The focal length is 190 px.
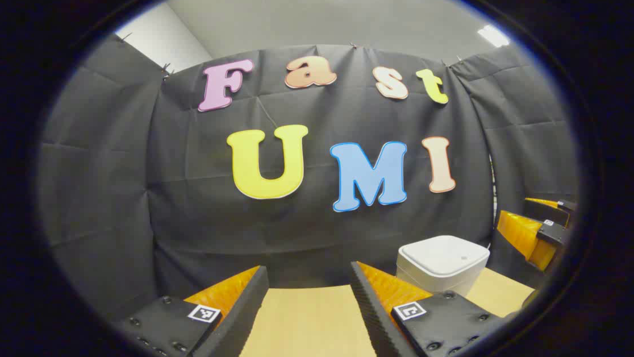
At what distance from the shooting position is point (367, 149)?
0.896 meters

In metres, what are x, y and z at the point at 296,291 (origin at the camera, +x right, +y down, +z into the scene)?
(-0.089, 0.625, 0.722)

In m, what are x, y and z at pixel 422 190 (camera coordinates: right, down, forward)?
(0.602, 0.069, 0.911)

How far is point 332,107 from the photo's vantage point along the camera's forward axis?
0.905 m

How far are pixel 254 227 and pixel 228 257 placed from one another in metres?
0.257

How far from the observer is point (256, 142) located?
33.76 inches

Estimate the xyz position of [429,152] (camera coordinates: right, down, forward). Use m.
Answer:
(0.672, -0.184, 0.931)

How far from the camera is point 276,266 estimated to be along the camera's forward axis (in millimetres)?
818

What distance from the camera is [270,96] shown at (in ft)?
2.920

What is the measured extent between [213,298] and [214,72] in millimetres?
1346

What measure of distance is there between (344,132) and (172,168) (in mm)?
982

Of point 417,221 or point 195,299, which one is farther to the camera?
point 417,221

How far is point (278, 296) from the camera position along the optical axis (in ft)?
2.228

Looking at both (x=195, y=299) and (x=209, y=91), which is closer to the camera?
(x=195, y=299)

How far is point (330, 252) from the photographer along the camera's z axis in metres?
0.848

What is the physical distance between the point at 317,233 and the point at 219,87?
3.697 feet

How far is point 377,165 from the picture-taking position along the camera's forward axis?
2.930 feet

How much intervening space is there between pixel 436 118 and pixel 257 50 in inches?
51.23

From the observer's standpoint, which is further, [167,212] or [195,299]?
[167,212]

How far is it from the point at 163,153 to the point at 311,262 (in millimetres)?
1106

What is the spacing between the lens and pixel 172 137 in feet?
2.663
